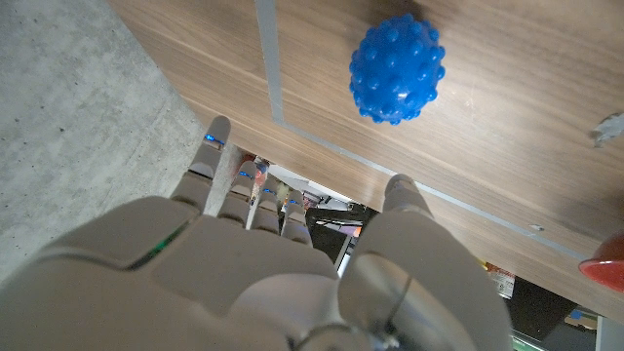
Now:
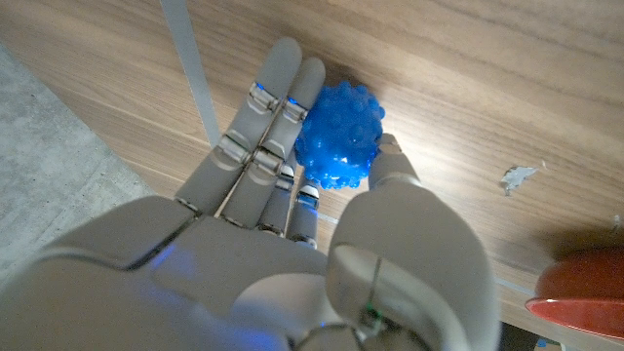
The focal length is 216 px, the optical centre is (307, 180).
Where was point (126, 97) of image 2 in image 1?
[193, 32]
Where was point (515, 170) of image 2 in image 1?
[617, 117]
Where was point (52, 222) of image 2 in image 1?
[135, 150]
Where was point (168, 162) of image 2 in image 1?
[224, 100]
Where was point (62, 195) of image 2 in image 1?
[141, 127]
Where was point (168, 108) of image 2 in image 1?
[231, 43]
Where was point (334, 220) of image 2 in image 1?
[380, 167]
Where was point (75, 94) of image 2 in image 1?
[147, 28]
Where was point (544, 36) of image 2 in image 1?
out of view
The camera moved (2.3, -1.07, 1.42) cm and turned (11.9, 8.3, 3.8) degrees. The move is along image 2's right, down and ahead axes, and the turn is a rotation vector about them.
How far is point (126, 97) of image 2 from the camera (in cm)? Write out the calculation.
Same point in image 1: (193, 32)
Lens distortion: small, but non-square pixels can throw off triangulation
Depth ≈ 23.4 cm
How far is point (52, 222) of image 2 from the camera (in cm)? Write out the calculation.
Same point in image 1: (135, 150)
Lens distortion: small
Corrected for the turn = (135, 150) rotated by (-11.9, -8.3, -3.8) degrees = (77, 208)
Shift in x = 77 - 52 = 25 px
Pixels from centre = 77 - 307 = -230 px
Depth = (focal length * move right - pixels from centre * move ahead) / shift = (216 * 2.3 - (-230) * 1.42) / 25 = (496.8 - (-326.6)) / 25 = 823.4 / 25 = 32.9 cm
